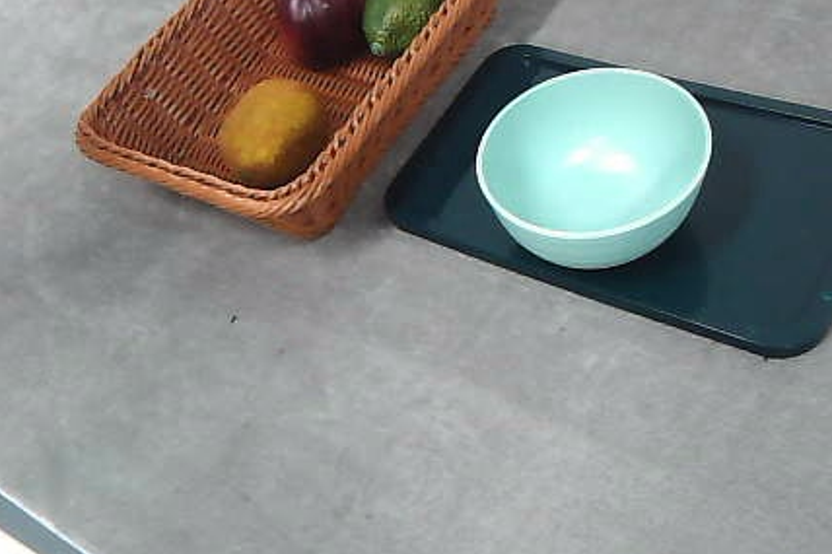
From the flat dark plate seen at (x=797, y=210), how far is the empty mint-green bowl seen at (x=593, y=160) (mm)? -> 115 mm
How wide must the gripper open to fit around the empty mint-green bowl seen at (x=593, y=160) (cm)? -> 12.2 cm
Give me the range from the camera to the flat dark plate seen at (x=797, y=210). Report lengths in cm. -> 47.2 cm
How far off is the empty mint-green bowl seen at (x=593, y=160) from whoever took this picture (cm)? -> 50.6 cm
